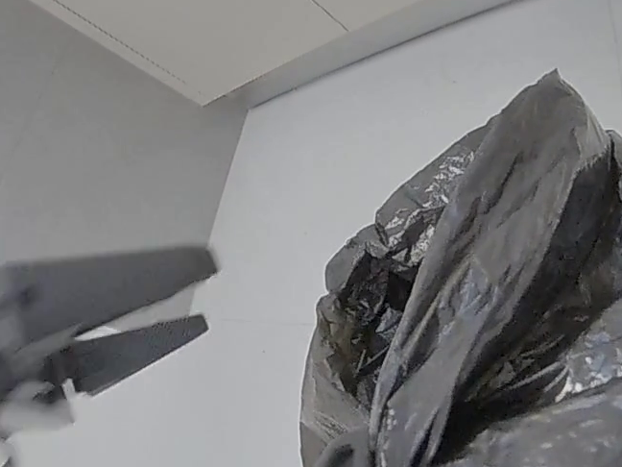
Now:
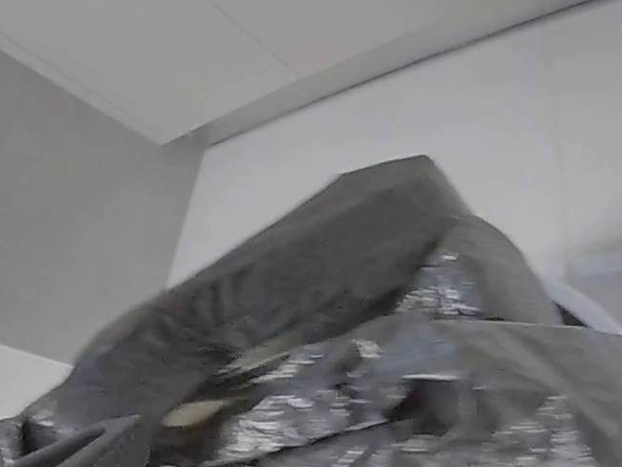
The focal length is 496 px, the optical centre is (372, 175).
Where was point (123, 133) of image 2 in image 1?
[163, 93]
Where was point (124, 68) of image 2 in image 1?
[164, 24]
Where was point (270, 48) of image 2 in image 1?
[316, 0]
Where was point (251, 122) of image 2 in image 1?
[295, 82]
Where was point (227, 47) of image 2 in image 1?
out of view
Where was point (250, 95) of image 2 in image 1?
[294, 52]
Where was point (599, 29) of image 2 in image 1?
out of view
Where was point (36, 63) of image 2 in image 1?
[75, 21]
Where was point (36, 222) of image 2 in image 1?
[74, 181]
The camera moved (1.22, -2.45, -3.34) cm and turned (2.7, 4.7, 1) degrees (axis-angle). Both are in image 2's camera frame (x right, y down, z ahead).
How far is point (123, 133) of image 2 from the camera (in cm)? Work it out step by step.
Same point in image 1: (163, 93)
Lens distortion: too large to triangulate
Depth ≈ 87.4 cm
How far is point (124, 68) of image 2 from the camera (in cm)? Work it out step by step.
Same point in image 1: (164, 24)
Lens distortion: too large to triangulate
Depth ≈ 74.6 cm
